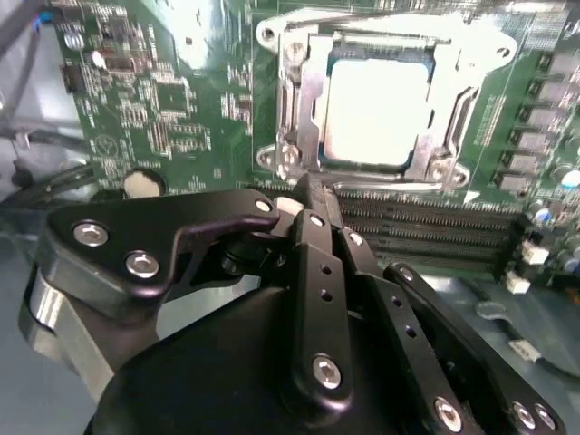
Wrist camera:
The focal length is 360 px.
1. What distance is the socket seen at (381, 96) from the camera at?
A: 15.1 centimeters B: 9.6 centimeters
A
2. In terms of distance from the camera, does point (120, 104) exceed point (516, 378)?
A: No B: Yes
B
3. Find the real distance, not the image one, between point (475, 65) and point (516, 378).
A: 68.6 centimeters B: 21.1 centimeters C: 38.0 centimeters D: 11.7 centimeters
D
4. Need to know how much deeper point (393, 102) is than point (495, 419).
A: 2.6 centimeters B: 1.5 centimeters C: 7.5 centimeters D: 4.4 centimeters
C
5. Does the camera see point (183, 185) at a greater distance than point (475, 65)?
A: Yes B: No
A
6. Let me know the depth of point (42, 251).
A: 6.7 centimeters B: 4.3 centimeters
A
